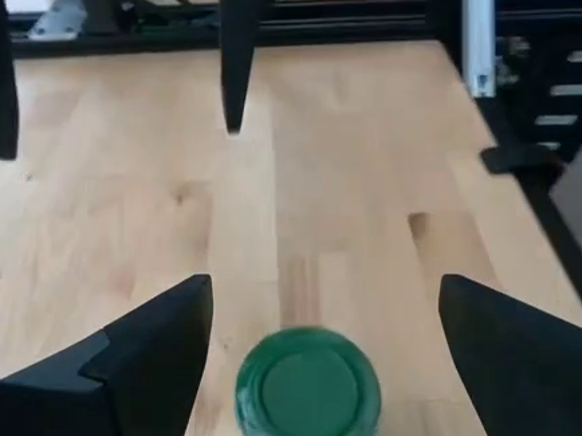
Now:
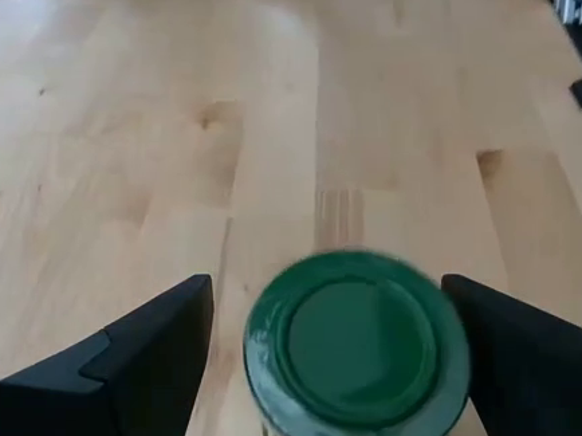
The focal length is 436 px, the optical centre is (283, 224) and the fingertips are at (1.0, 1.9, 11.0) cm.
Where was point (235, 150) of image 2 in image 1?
[206, 226]
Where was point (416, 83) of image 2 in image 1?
[356, 156]
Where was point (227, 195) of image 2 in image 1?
[203, 266]
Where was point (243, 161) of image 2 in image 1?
[214, 236]
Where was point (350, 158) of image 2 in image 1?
[305, 228]
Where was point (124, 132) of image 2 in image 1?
[107, 211]
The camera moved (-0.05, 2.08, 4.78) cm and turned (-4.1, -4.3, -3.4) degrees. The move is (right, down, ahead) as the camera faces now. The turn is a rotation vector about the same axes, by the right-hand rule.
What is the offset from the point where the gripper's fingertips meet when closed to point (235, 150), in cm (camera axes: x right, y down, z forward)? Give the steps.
Match in image 1: (206, 226)
Lens distortion: small
Without the rotation = (206, 226) rotated by (4.1, 4.3, 3.4) degrees = (240, 191)
Parallax in y = 191 − 150 = 41 px
Pixels from centre = 191 − 224 = -33 px
Depth = (focal length × move down − pixels from centre × move ahead) / parallax = (436 × 2.08 − (-33) × 4.78) / 41 = (906.88 − (-157.74)) / 41 = 1064.62 / 41 = 26.0 cm
Right of the camera = (x − centre x) × depth / focal length = (235 − 283) × 26.0 / 436 = -2.9 cm
Down from the camera = (y − centre y) × depth / focal length = (150 − 224) × 26.0 / 436 = -4.4 cm
Offset = (right, down, depth) − fingertips = (-2.9, -4.4, 26.0) − (1.0, 1.9, 11.0) = (-3.9, -6.3, 15.0) cm
Between the fingers? no
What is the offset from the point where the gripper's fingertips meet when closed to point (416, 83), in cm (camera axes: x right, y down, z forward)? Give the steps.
Match in image 1: (356, 156)
Lens distortion: small
Without the rotation = (356, 156) rotated by (4.1, 4.3, 3.4) degrees = (396, 128)
Parallax in y = 128 − 83 = 45 px
Pixels from centre = 128 − 224 = -96 px
Depth = (focal length × move down − pixels from centre × move ahead) / parallax = (436 × 2.08 − (-96) × 4.78) / 45 = (906.88 − (-458.88)) / 45 = 1365.76 / 45 = 30.4 cm
Right of the camera = (x − centre x) × depth / focal length = (416 − 283) × 30.4 / 436 = 9.3 cm
Down from the camera = (y − centre y) × depth / focal length = (83 − 224) × 30.4 / 436 = -9.8 cm
Offset = (right, down, depth) − fingertips = (9.3, -9.8, 30.4) − (1.0, 1.9, 11.0) = (8.3, -11.7, 19.4) cm
Between the fingers? no
